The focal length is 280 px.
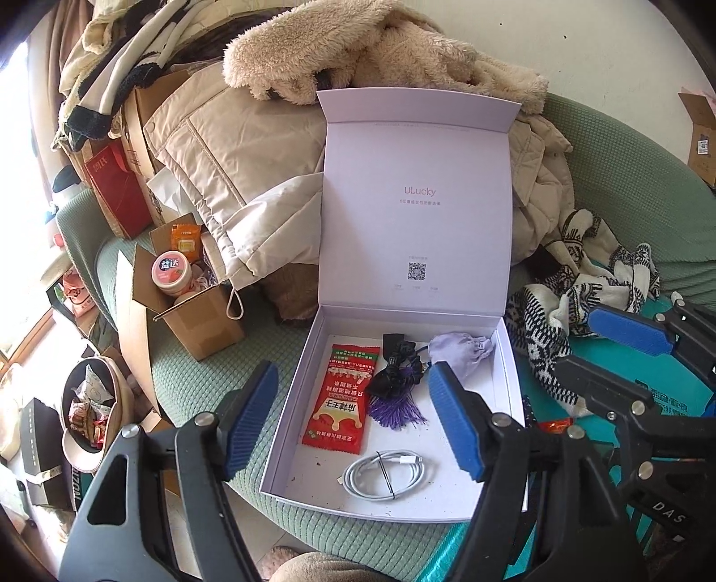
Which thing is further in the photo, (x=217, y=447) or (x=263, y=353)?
(x=263, y=353)

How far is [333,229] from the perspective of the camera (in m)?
0.317

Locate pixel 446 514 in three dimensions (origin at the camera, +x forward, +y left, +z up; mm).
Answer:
(187, -89, -217)

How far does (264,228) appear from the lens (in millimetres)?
277

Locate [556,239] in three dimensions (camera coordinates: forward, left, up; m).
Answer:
(0.430, -0.398, 0.097)

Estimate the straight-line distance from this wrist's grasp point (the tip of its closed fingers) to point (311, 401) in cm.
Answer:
18.9

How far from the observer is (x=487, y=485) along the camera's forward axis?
51 millimetres

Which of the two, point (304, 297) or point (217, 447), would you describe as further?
point (304, 297)

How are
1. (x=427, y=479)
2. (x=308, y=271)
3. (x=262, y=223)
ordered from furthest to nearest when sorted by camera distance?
(x=308, y=271)
(x=262, y=223)
(x=427, y=479)

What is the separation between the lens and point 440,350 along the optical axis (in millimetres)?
303

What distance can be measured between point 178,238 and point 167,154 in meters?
0.135

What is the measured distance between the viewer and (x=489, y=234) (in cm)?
28.7

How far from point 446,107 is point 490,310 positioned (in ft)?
0.795

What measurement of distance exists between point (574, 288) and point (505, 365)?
17.2 cm

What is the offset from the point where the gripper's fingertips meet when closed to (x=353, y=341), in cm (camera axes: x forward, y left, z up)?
(22.6, 0.0, -3.4)

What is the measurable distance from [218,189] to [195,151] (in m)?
0.073

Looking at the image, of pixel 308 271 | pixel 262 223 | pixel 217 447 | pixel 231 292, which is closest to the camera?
pixel 217 447

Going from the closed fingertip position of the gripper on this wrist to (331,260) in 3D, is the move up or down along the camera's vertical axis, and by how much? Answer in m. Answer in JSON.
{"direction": "up", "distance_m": 0.068}

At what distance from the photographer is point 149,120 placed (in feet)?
0.935

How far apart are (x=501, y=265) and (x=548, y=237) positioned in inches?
10.17

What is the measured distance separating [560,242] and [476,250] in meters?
0.283

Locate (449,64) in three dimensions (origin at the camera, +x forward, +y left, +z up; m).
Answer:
(0.261, -0.127, 0.299)

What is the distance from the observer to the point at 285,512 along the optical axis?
21.4 cm

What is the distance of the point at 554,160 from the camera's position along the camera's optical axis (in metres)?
0.438

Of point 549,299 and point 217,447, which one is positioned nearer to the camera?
point 217,447

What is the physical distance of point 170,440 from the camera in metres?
0.064

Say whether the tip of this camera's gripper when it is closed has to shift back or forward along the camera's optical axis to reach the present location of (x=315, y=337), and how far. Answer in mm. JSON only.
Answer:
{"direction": "forward", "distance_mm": 186}
